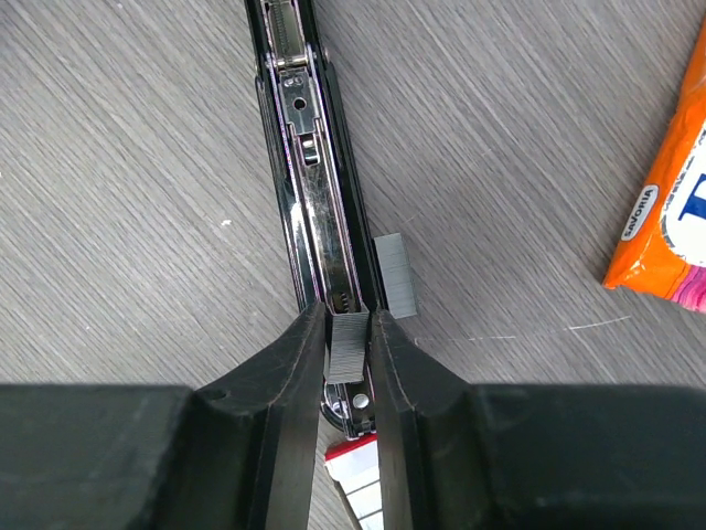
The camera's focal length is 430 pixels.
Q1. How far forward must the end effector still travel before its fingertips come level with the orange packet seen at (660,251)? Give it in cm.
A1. 2.7

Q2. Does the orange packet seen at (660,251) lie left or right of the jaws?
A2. right

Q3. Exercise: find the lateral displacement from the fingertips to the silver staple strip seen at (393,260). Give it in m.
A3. 0.019 right

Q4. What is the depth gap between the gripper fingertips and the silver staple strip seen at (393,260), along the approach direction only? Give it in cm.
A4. 3.6

